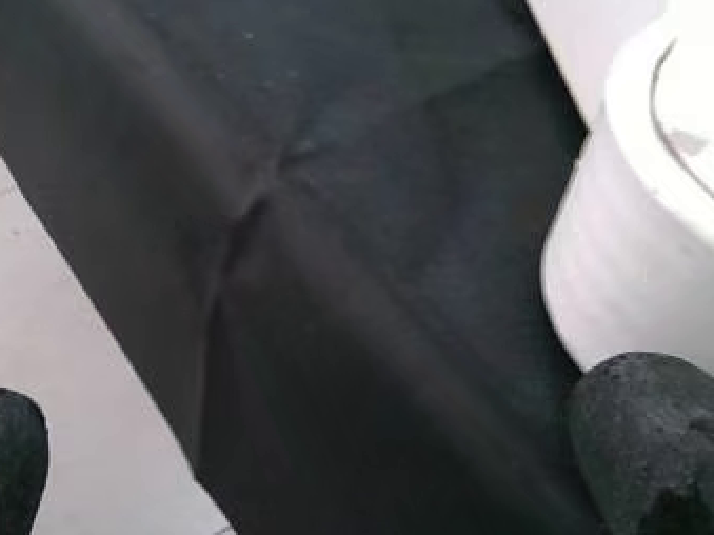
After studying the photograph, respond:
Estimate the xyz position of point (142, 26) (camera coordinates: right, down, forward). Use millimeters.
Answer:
(-47, -53, 184)

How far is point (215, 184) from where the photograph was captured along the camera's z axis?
167 millimetres

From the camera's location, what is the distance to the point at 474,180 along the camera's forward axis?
0.526 feet

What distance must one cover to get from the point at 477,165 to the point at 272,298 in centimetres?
4.5

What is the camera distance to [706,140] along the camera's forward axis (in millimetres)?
100

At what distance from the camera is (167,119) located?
175 millimetres

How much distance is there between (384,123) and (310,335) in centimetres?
4.4

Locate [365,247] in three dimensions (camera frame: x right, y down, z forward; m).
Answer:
(0.001, -0.003, 0.149)

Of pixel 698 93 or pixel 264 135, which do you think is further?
pixel 264 135

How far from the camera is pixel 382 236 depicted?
0.150 metres

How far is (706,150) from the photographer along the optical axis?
0.326ft

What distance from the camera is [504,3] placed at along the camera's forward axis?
0.635ft

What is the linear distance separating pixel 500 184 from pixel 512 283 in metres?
0.023

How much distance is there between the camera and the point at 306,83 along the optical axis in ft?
0.570

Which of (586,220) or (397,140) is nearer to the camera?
(586,220)

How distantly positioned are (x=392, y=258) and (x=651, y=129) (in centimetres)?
5.5

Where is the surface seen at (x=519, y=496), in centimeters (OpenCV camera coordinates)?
(2.3, 3.2, 12.4)

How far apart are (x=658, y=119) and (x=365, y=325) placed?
5.9 cm

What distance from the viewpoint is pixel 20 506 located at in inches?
3.49

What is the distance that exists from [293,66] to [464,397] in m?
0.081
